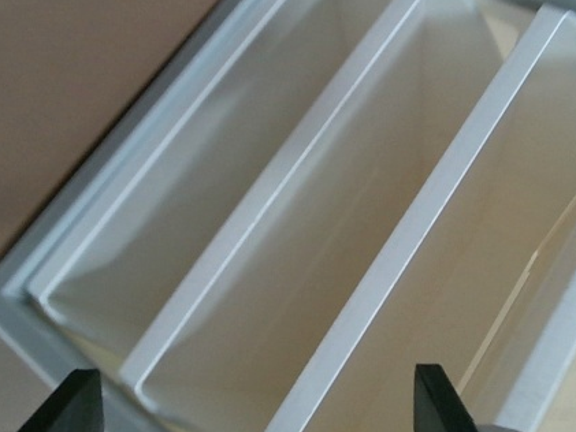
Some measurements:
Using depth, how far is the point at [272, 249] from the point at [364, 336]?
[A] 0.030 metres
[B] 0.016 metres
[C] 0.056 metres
[C] 0.056 metres
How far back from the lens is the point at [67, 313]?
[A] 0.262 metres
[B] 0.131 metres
[A] 0.262 metres
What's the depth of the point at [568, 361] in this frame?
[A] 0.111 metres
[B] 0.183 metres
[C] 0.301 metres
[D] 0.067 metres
[B] 0.183 metres
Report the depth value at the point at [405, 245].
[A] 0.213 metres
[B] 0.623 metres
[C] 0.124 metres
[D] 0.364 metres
[A] 0.213 metres
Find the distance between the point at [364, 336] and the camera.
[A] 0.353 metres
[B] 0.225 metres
[B] 0.225 metres
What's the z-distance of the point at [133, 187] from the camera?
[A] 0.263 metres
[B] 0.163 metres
[A] 0.263 metres
